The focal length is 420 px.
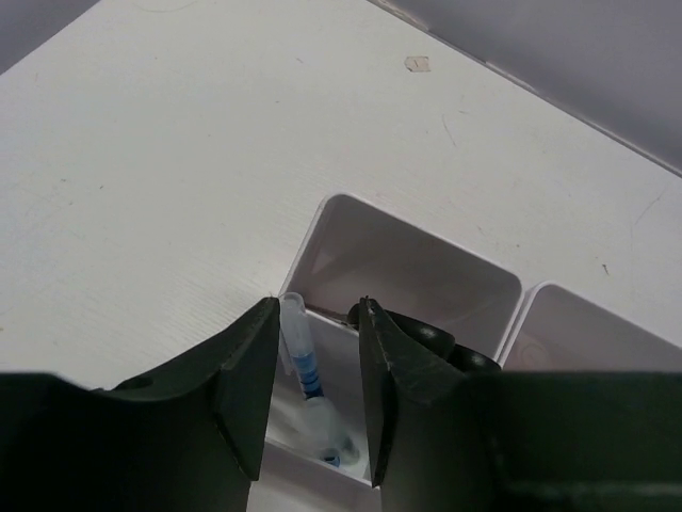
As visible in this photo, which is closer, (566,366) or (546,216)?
(566,366)

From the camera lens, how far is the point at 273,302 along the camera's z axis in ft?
0.47

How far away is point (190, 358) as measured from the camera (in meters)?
0.09

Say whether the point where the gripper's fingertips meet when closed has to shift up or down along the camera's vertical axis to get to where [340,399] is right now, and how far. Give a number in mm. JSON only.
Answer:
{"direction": "down", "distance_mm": 70}

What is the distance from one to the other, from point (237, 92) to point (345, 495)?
0.32 metres

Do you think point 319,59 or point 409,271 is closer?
point 409,271

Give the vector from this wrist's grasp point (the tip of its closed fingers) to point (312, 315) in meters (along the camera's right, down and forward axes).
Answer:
(-0.003, 0.006, 0.023)

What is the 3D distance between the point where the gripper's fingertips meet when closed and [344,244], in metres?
0.06

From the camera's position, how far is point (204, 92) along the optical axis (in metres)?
0.35

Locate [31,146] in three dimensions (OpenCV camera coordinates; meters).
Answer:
(-0.215, -0.081, 0.295)

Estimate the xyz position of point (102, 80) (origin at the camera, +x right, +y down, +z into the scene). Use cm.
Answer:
(-18.4, -14.3, 33.0)

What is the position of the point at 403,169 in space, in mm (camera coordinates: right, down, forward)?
(61, -79, 366)

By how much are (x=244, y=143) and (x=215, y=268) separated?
11.1cm

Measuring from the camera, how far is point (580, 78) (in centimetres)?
45.7

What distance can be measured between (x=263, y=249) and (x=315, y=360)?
13.5cm

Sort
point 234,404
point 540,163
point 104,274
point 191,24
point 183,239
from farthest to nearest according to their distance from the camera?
point 540,163, point 191,24, point 183,239, point 104,274, point 234,404

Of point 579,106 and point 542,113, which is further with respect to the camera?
point 579,106

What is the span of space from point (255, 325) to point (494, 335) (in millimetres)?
116

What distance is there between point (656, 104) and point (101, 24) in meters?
0.55

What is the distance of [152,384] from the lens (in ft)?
0.24

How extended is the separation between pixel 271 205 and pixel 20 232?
0.545ft

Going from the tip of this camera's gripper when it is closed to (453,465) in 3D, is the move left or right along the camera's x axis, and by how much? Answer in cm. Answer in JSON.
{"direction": "right", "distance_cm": 1.9}

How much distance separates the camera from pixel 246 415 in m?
0.10

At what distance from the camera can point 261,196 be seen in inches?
12.66

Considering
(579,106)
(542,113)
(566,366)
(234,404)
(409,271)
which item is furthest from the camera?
(579,106)

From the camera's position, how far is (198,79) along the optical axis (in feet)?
1.16

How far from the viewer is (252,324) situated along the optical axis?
11.4 cm
